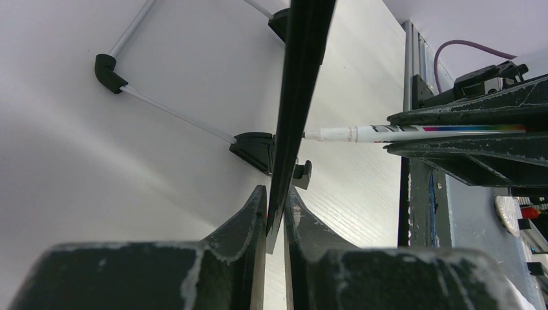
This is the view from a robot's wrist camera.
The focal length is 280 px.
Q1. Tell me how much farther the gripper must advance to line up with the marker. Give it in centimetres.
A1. About 3 cm, forward only.

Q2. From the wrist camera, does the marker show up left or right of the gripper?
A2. Right, that's it.

